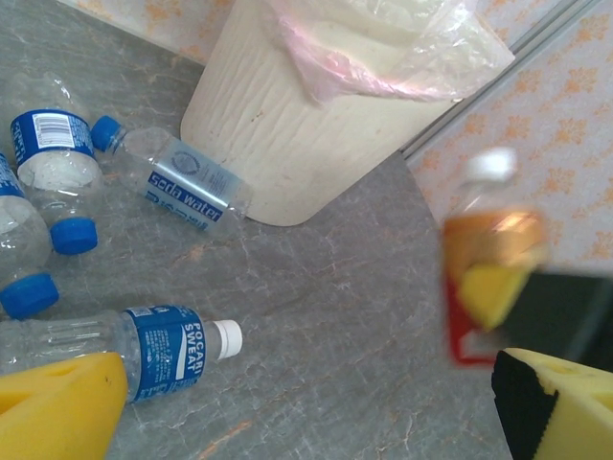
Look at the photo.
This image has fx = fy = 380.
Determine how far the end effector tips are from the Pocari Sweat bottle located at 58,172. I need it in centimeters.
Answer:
The Pocari Sweat bottle located at 58,172 is 27.6 centimeters away.
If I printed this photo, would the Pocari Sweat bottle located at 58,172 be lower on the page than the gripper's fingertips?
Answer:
No.
